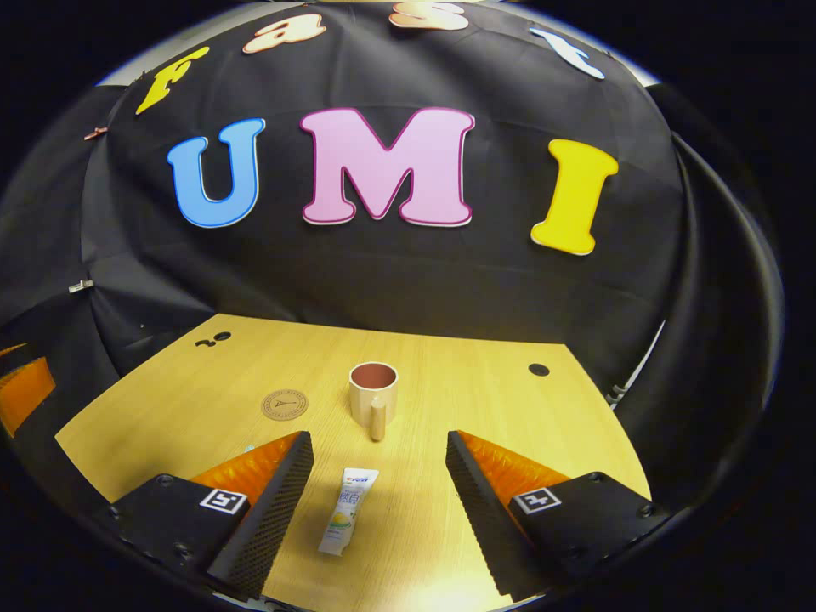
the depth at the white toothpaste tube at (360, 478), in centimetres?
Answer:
28.5 centimetres.
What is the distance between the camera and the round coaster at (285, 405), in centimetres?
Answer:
46.0 centimetres.
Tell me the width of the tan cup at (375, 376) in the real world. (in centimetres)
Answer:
7.0 centimetres.
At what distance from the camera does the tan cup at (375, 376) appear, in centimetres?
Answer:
44.7 centimetres.
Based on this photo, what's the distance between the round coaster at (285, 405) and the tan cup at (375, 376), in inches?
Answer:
7.1 inches.
